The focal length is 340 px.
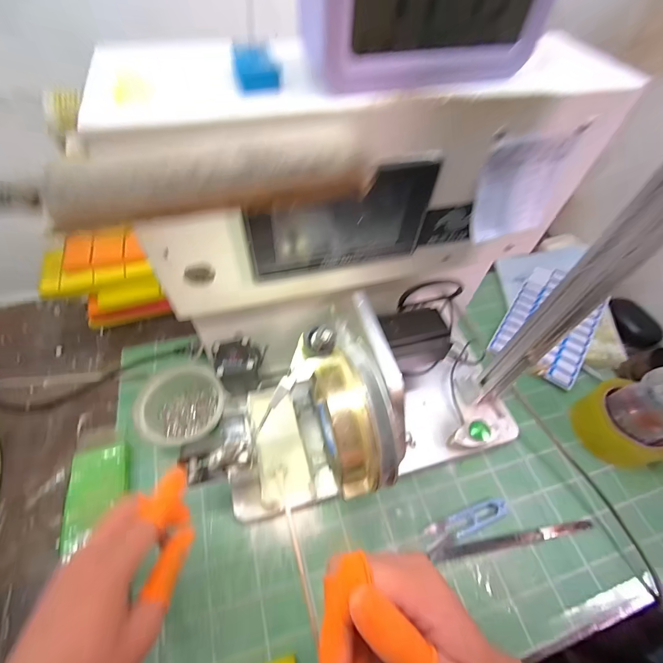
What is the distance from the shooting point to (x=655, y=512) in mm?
392

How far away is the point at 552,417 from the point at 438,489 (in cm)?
19.5

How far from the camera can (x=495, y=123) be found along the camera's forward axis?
22.1cm

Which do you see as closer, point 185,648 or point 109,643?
point 109,643

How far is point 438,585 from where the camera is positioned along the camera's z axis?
19.6 cm

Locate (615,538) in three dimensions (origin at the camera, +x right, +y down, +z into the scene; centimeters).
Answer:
(31.3, 22.9, 37.7)

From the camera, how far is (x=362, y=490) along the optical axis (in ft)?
0.88

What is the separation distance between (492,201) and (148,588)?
37.8 centimetres

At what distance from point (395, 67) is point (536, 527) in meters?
0.45

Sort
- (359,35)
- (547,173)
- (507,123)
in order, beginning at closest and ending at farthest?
(359,35) < (507,123) < (547,173)

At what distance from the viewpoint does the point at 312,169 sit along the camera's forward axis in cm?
9.8

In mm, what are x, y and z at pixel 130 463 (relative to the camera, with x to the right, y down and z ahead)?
(-232, 153, 395)

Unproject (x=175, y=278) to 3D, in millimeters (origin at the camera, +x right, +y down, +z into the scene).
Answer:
(-114, -39, 250)

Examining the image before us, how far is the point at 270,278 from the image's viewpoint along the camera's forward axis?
0.889 feet

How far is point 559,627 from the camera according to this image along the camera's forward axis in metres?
0.33

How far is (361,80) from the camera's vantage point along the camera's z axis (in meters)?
0.19

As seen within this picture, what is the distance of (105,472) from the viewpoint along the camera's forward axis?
383mm

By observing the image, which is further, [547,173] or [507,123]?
[547,173]

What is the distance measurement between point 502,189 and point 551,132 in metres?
0.04

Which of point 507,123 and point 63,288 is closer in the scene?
point 507,123

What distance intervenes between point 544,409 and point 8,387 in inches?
27.93

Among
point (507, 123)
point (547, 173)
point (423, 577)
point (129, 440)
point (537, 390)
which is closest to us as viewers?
point (423, 577)

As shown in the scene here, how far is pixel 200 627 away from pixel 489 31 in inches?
20.30
